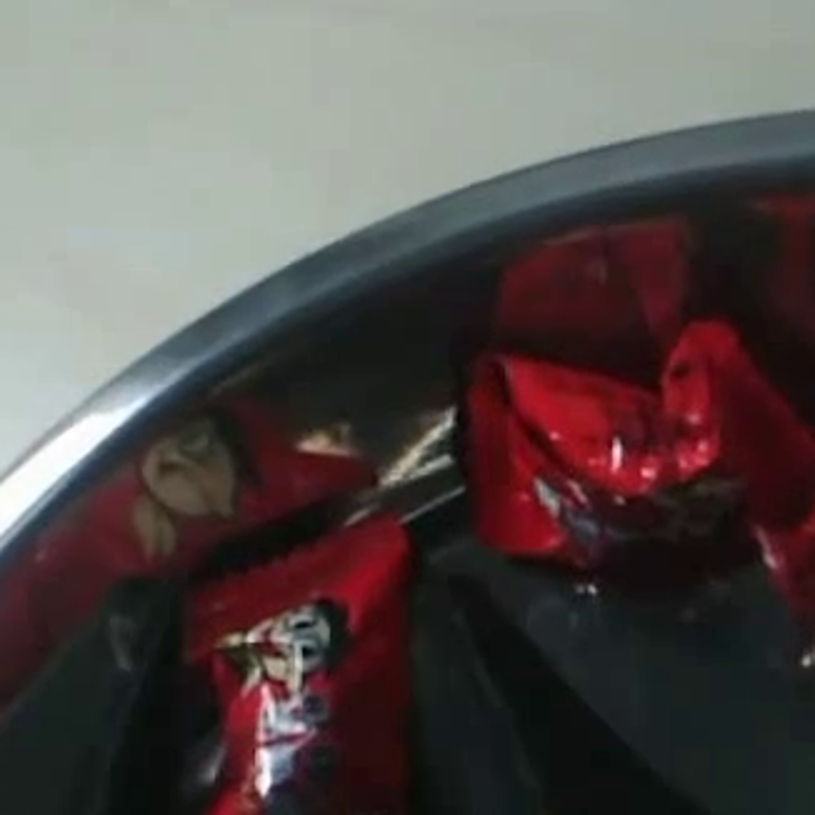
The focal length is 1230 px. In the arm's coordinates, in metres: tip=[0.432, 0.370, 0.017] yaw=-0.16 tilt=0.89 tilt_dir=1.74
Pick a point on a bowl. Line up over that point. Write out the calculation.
Bowl: pixel (261, 326)
Where the gripper would land: (358, 693)
Gap right in the image ≈ -0.005 m
Gap up in the image ≈ 0.036 m
Image right, in the arm's axes = (cos(yaw), sin(yaw)) = (cos(-0.16), sin(-0.16)) = (0.987, -0.159)
Image up, in the arm's axes = (-sin(yaw), cos(yaw)) = (0.159, 0.987)
Move = gap right · image right + gap up · image up = -0.005 · (0.987, -0.159) + 0.036 · (0.159, 0.987) = (0.001, 0.036) m
New position = tip + move = (0.432, 0.370) + (0.001, 0.036) = (0.433, 0.406) m
Length of the move = √(0.001² + 0.036²) = 0.036 m
Lined up to begin with (within 0.02 m)? 0.036 ≥ 0.02, so no
